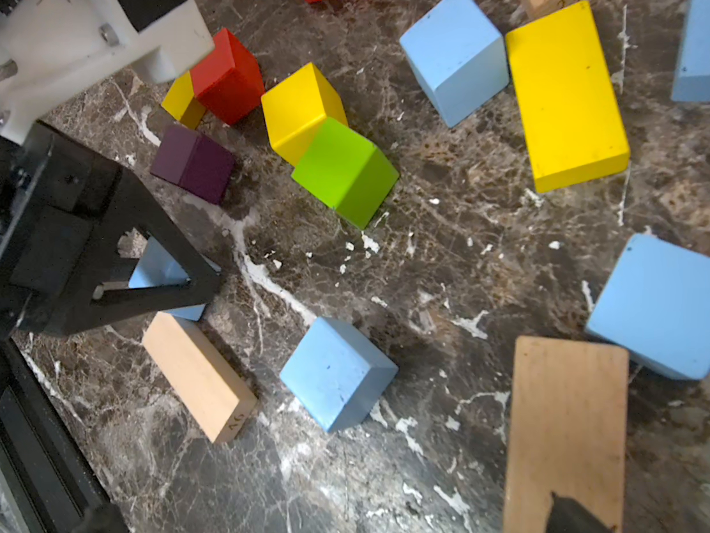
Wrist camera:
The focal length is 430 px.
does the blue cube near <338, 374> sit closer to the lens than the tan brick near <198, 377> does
yes
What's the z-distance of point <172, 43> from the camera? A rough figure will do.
~17 centimetres
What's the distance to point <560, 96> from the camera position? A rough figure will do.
~16 centimetres
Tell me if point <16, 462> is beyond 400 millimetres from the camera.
no
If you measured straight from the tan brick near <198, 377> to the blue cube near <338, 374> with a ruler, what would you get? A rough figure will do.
~9 centimetres
